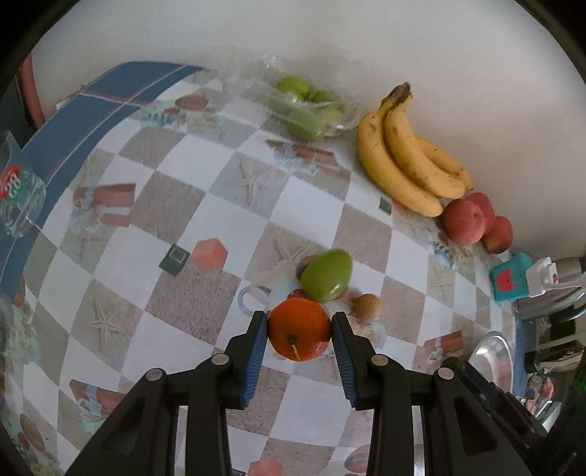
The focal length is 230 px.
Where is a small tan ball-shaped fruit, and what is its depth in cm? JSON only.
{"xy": [367, 306], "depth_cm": 18.9}
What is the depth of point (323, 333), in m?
0.109
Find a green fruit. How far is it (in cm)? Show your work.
Position in the image: (324, 280)
Opposite edges: (315, 258), (341, 293)
Size in the image = sqrt((341 - 315)^2 + (293 - 258)^2) = 44 px
True size: about 3.6 cm
Distance = focal length * true size / size in the image = 230 * 3.6 / 44 = 18.8 cm
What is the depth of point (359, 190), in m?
0.255
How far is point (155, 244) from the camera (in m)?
0.168
